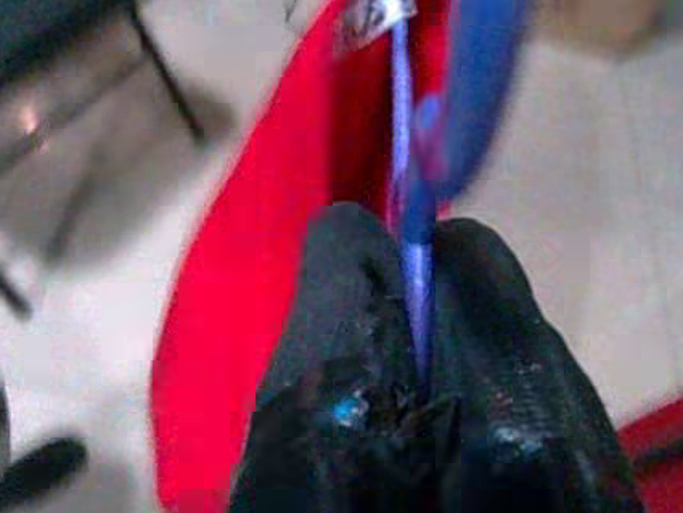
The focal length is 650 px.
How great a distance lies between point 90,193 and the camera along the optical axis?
1019 millimetres

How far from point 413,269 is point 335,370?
19 millimetres

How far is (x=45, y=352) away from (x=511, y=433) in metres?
0.956

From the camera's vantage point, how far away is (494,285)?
71mm

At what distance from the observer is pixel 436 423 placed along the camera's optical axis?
64 mm

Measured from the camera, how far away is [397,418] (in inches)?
2.43

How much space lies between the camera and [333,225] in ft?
0.266

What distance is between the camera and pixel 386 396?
6.2 cm

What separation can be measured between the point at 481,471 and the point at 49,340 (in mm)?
958

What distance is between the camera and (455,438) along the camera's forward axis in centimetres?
6.2

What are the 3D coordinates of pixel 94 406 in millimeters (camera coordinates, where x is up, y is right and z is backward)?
(-196, -327, -886)

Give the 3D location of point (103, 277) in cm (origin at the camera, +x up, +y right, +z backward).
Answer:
(-2.9, -34.7, -96.2)

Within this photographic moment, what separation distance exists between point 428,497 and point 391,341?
15mm

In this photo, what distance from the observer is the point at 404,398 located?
63mm

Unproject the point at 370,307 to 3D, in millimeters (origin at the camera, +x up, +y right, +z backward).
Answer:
(-5, 3, -69)

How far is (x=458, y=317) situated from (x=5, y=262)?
102.3 centimetres

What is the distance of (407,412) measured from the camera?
6.3 cm
